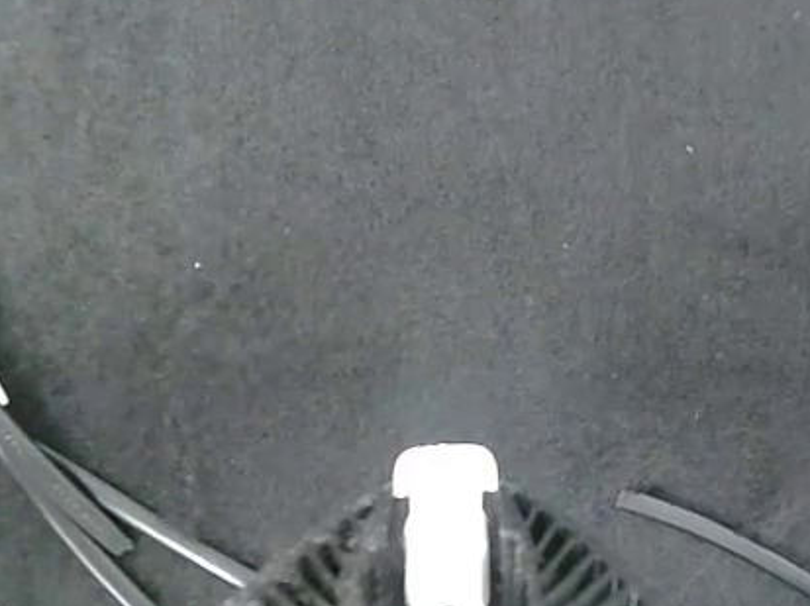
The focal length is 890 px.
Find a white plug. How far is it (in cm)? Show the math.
Position in the image: (446, 540)
Opposite edges: (405, 556), (489, 556)
Span in the image = 489 - 405 = 84 px
True span ≈ 1.1 cm
Depth = focal length · true span / span in the image = 890 · 1.1 / 84 = 11.7 cm
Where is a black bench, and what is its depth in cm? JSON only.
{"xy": [710, 199], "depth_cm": 19.3}
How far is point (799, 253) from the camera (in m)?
0.195
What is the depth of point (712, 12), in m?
0.190
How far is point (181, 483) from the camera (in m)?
0.186
